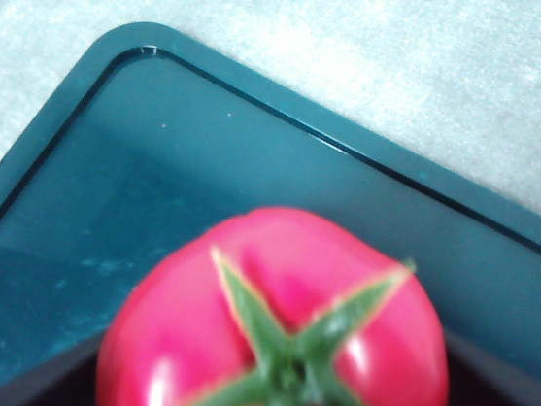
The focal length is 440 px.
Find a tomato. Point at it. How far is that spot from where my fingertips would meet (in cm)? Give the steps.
Where the fingertips would meet: at (276, 337), depth ≈ 12.3 cm
Tomato: at (277, 344), depth ≈ 8.3 cm
Ahead = object depth - fingertip depth = 8.3 - 12.3 = -4.0 cm
Right of the fingertips ≈ 0.0 cm
Down from the fingertips ≈ -0.8 cm
Distance = √(ahead² + right² + down²) = √((-4.0)² + 0.0² + (-0.8)²) = 4.1 cm
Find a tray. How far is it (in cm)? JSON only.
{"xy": [160, 140], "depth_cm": 16.8}
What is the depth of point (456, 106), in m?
0.165
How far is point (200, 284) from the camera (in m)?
0.087
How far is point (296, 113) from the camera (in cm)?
16.4
